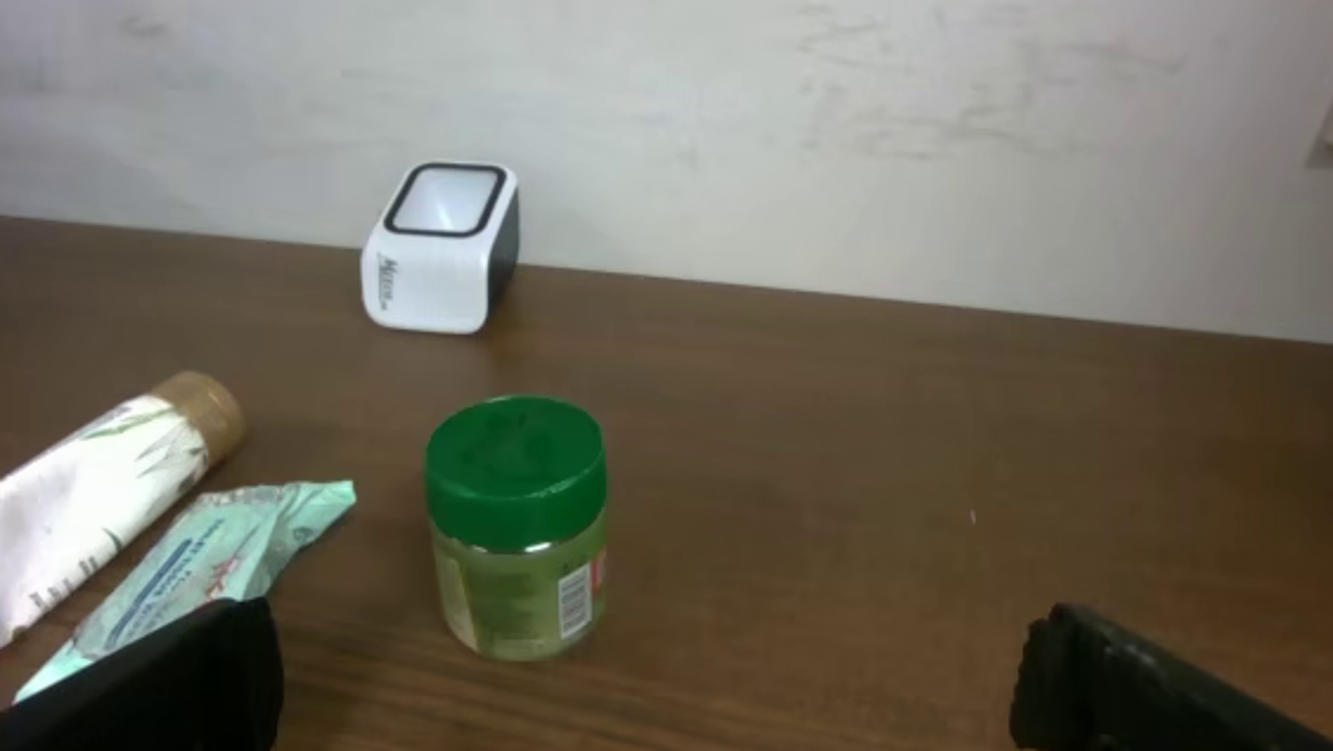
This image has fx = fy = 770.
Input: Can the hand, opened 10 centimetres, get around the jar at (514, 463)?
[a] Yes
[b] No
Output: [a] Yes
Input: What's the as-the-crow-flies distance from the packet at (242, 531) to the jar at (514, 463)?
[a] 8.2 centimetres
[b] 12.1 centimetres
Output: [b] 12.1 centimetres
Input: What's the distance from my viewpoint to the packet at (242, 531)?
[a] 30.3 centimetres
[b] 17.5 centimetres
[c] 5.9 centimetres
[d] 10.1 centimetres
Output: [a] 30.3 centimetres
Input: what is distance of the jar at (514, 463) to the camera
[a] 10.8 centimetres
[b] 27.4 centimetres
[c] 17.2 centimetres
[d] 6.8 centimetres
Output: [b] 27.4 centimetres
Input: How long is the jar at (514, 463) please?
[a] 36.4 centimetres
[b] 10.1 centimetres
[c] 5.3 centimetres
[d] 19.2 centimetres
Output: [b] 10.1 centimetres
